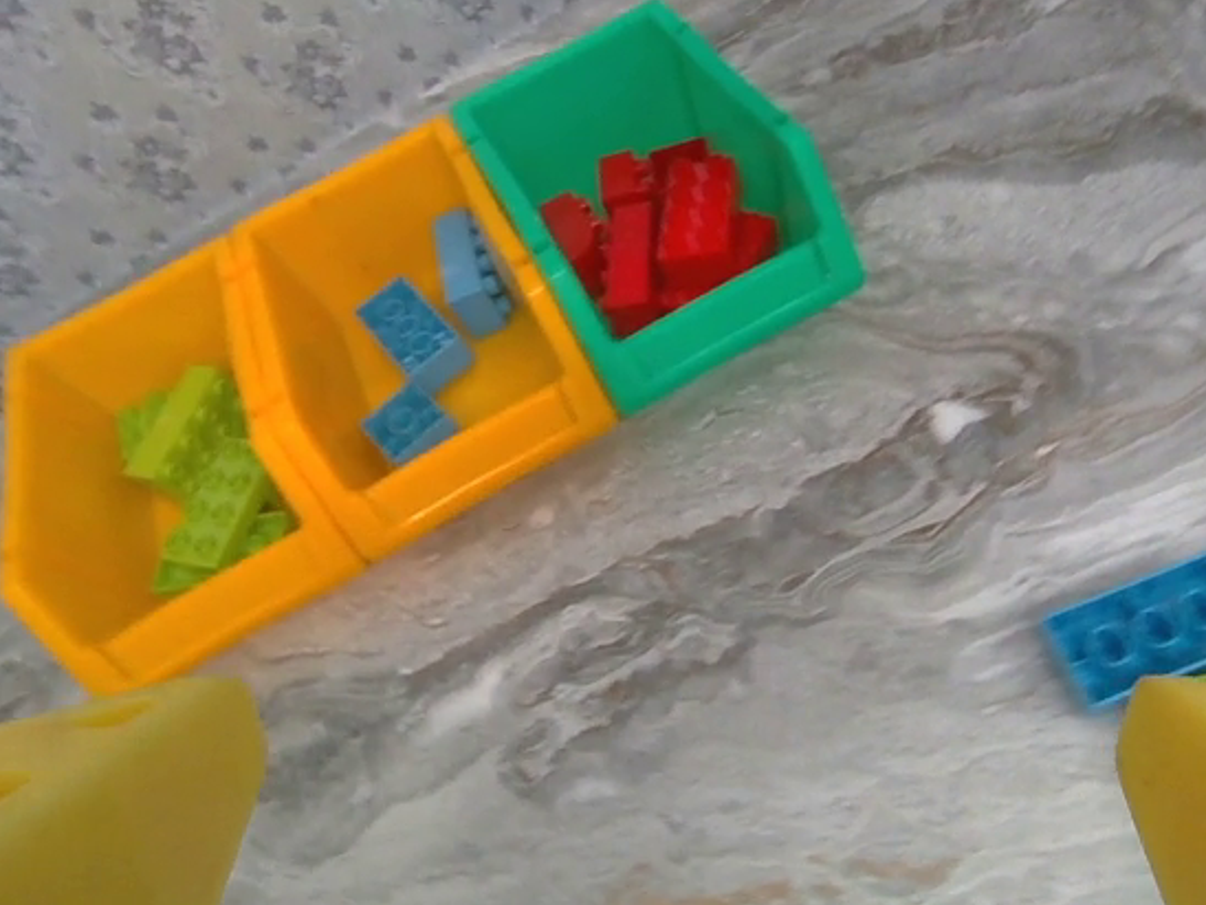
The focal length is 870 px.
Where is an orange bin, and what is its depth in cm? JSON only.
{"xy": [324, 247], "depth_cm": 43.5}
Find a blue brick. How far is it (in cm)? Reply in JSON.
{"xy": [1196, 615], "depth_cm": 27.6}
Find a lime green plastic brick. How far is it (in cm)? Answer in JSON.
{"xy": [232, 489], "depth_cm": 39.2}
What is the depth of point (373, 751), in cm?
34.1
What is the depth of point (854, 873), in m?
0.278
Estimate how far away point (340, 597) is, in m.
0.383
